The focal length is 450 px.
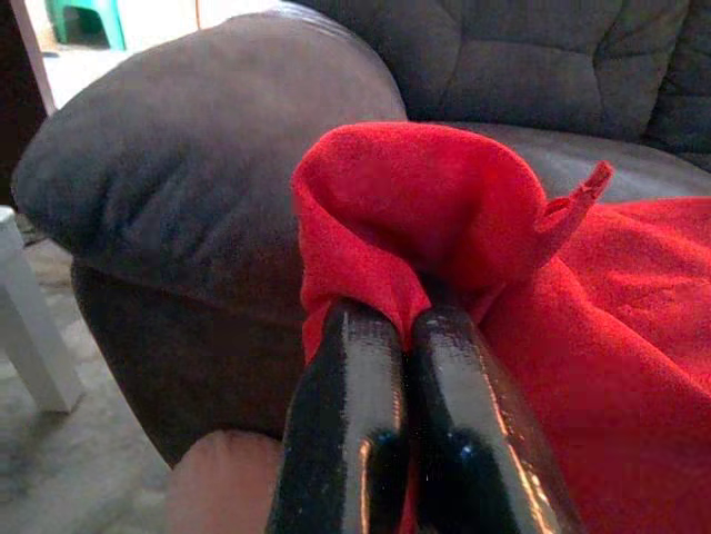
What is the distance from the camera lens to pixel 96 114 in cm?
24.2

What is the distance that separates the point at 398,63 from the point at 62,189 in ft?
1.825

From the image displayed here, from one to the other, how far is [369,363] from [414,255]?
34 millimetres

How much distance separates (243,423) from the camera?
0.384m

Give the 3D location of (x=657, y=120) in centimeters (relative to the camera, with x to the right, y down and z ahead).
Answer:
(51.7, -25.5, 76.9)

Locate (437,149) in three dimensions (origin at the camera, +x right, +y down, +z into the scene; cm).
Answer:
(1.4, -2.1, 8.1)

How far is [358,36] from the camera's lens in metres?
0.656

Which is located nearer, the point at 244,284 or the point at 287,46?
the point at 244,284

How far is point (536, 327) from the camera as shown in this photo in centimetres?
9.0

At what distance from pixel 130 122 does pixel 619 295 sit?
0.791 feet

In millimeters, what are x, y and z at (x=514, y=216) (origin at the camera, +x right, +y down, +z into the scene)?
(28, -9, 80)

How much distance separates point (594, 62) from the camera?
71.2 cm

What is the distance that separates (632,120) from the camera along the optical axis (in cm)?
75.1

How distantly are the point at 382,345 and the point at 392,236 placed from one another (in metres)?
0.029

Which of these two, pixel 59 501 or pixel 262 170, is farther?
pixel 59 501

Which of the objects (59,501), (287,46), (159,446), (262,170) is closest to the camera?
(262,170)

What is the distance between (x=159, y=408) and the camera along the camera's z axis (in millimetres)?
385

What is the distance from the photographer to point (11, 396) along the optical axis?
0.696 m

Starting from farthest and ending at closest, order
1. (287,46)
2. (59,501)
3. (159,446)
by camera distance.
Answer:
(59,501)
(159,446)
(287,46)

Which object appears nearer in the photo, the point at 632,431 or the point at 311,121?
the point at 632,431

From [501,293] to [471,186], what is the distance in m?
0.026

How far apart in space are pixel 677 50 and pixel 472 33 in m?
0.363

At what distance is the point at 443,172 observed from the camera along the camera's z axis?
0.269ft
